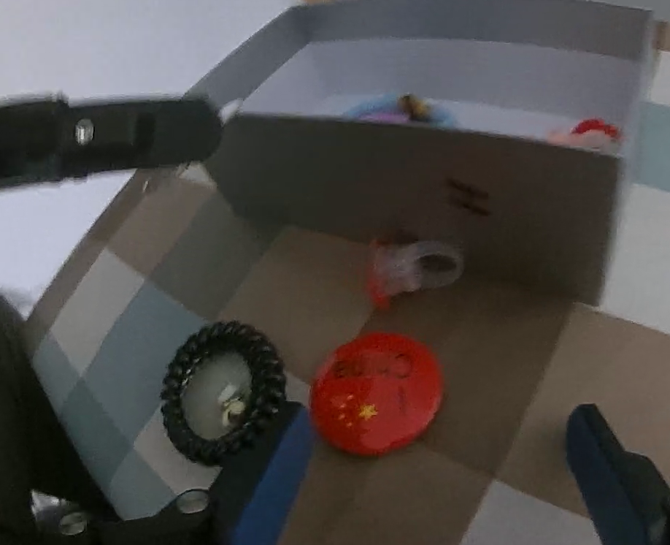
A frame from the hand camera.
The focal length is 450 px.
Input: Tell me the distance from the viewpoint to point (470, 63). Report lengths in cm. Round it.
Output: 19
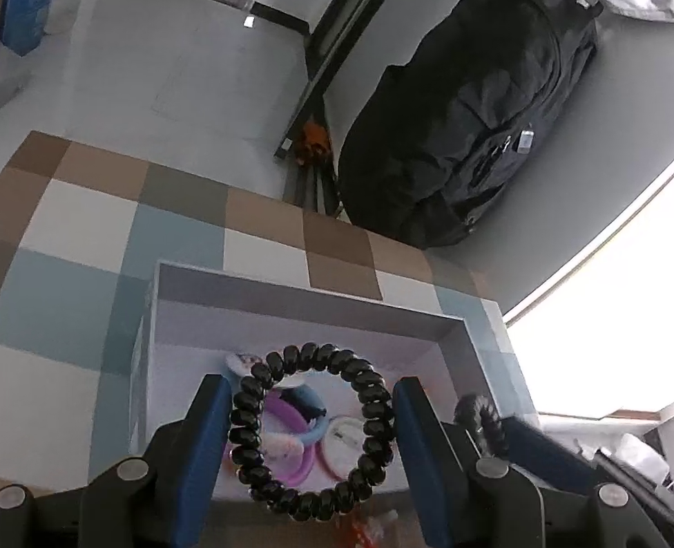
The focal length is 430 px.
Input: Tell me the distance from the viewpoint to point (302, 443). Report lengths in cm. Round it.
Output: 19
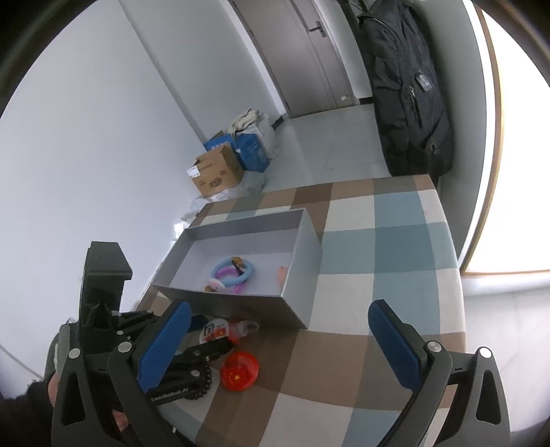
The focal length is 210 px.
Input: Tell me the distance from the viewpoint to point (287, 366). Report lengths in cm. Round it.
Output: 16
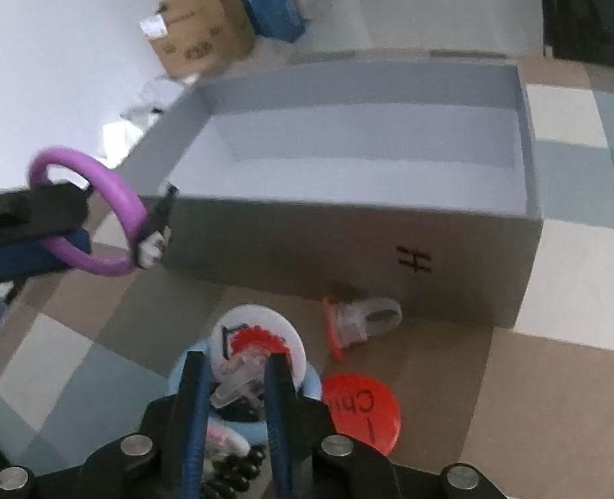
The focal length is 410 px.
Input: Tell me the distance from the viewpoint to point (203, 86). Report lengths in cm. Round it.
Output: 22
